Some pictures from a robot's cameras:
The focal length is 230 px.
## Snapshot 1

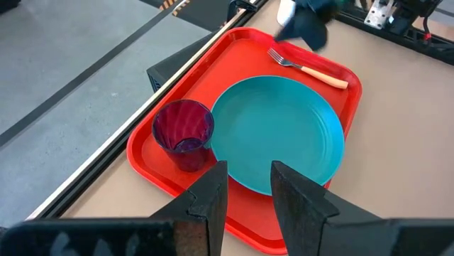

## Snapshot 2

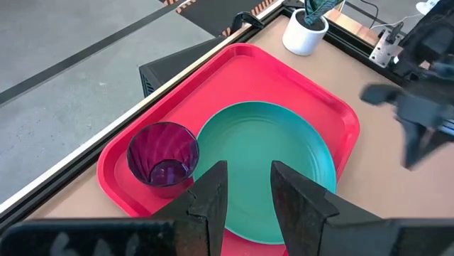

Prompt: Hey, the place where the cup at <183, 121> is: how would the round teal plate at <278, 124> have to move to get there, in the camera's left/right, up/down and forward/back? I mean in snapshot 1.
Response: 18.0 centimetres left, then 0.3 centimetres up, then 6.5 centimetres back

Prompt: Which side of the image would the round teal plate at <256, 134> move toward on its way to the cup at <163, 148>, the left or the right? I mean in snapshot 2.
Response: left

